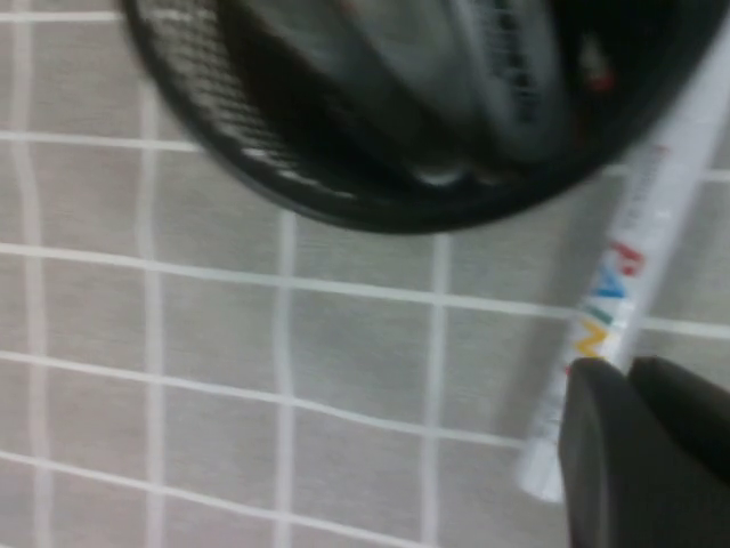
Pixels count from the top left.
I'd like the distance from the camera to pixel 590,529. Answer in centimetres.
~10.3 centimetres
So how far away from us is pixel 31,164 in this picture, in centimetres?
~24.7 centimetres
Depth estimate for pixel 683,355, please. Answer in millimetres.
~178 millimetres
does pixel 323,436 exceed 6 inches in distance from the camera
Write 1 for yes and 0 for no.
1
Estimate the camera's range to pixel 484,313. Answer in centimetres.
~19.8 centimetres
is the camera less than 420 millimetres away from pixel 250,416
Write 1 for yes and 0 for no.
1
